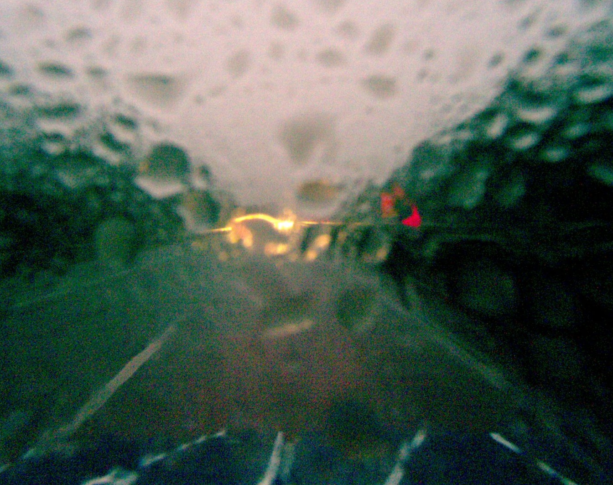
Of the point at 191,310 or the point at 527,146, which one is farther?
the point at 527,146

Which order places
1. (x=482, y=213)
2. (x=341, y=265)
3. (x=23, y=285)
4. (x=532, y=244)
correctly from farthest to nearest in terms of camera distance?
1. (x=482, y=213)
2. (x=341, y=265)
3. (x=23, y=285)
4. (x=532, y=244)

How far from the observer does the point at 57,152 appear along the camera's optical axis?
232 feet

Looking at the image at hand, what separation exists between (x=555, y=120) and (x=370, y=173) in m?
35.8

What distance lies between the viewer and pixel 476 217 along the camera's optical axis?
73175 mm

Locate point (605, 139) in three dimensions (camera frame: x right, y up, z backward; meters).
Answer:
(29.99, 10.46, -43.27)

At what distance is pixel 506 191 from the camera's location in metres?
62.4

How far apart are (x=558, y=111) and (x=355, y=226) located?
42720 mm

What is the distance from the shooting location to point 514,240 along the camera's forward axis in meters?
7.14

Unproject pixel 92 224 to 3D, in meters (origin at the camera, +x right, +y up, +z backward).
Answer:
(-24.11, 2.09, -45.20)

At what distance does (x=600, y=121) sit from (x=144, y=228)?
149 ft

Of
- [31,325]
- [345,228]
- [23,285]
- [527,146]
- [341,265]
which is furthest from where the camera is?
[527,146]

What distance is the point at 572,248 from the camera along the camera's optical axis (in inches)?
229

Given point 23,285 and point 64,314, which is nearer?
point 64,314

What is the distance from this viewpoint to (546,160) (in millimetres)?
44335

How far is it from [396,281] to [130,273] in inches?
367

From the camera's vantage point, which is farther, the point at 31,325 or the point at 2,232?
the point at 2,232

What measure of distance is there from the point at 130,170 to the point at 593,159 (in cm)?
7071

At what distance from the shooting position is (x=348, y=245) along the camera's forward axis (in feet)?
67.0

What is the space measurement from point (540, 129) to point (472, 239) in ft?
183

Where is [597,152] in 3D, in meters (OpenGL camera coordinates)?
(29.46, 9.20, -43.66)

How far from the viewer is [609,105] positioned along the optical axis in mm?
42283

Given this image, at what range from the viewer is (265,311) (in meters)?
7.25
